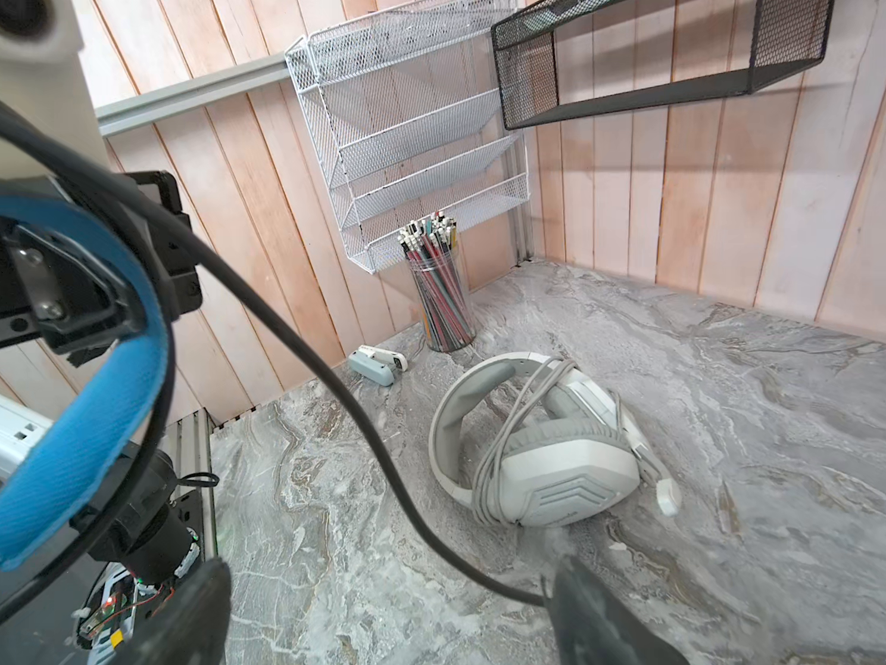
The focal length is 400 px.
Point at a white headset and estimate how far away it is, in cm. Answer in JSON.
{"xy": [557, 482], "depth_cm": 29.8}
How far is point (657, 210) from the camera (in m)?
0.615
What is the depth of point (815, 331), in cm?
45.2
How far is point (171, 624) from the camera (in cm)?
7.0
